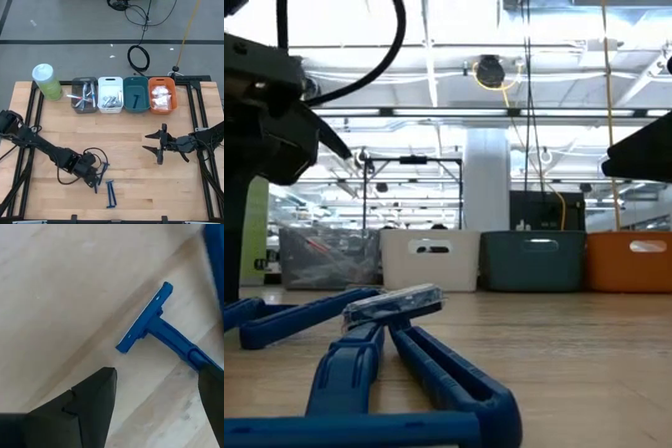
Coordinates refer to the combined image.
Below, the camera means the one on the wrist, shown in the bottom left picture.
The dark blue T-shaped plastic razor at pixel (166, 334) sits 0.03 meters from the gripper's fingertips.
